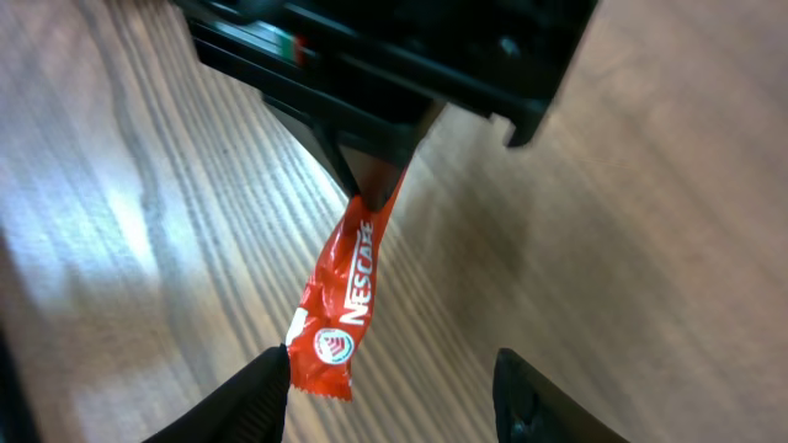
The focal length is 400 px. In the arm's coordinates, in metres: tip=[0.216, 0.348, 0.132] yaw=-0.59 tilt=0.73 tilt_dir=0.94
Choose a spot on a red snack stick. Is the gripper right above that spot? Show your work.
Red snack stick: at (329, 340)
Where the gripper would land: (381, 354)
Offset right in the picture ≈ -0.021 m
Offset up in the picture ≈ 0.006 m
Picture right, in the arm's axes = (cos(yaw), sin(yaw)) = (cos(-0.59), sin(-0.59)) = (0.831, -0.556)
Picture up, in the arm's axes = (-sin(yaw), cos(yaw)) = (0.556, 0.831)
Move = offset right × picture right + offset up × picture up = -0.021 × (0.831, -0.556) + 0.006 × (0.556, 0.831) = (-0.014, 0.017) m
Target = tip + move = (0.216, 0.348) + (-0.014, 0.017) = (0.202, 0.365) m
Length of the move = √((-0.014)² + 0.017²) = 0.022 m
Lined up (within 0.02 m)? 0.022 ≥ 0.02, so no
